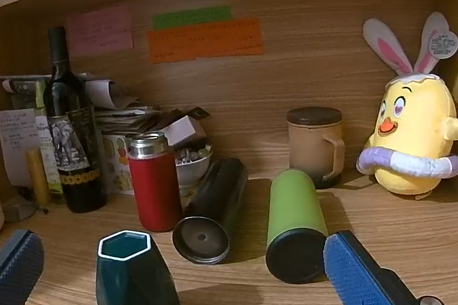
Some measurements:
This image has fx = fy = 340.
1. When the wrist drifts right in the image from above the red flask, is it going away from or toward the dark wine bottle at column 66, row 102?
away from
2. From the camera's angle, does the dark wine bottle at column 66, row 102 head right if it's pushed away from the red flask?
no
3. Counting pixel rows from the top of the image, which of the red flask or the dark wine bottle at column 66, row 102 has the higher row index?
the red flask
